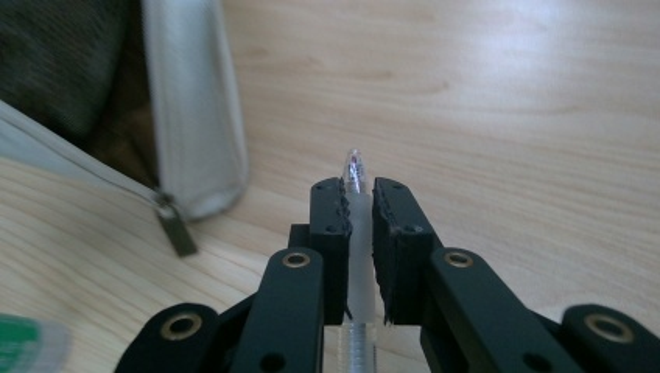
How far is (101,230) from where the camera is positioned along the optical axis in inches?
6.65

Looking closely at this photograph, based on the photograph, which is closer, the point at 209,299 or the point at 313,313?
the point at 313,313

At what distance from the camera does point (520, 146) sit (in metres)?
0.166

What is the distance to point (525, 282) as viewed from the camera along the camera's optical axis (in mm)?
134

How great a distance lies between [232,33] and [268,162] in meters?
0.119

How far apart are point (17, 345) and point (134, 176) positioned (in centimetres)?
7.6

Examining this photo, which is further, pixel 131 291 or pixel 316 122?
pixel 316 122

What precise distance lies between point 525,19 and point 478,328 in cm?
22.7

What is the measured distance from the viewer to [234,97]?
125 mm

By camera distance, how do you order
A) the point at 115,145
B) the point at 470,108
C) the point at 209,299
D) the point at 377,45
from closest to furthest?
the point at 115,145 < the point at 209,299 < the point at 470,108 < the point at 377,45

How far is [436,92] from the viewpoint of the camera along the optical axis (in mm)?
189

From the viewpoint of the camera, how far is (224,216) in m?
0.165

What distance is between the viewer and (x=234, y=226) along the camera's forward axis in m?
0.162

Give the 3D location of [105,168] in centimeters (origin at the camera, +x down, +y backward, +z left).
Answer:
(-0.6, -11.8, 7.8)

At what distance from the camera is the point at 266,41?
0.755 feet

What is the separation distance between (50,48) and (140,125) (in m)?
0.047

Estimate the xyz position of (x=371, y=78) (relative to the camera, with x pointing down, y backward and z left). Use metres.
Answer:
(-0.064, -0.201, -0.025)
